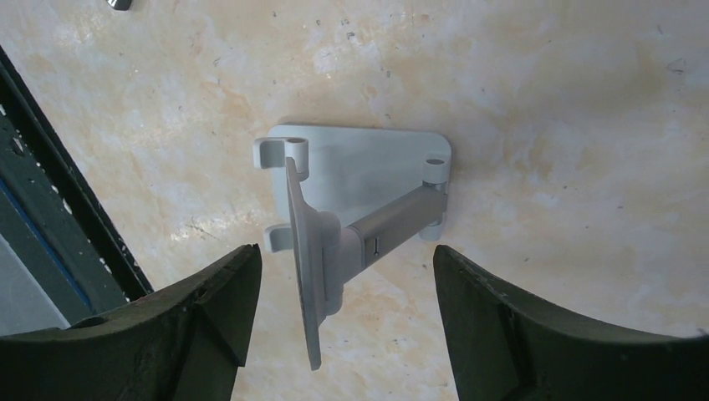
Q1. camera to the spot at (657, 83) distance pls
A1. 158 mm

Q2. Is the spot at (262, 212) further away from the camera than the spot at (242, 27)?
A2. yes

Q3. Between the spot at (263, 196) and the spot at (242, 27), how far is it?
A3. 107 mm

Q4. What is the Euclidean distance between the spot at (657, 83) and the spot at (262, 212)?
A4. 231 mm

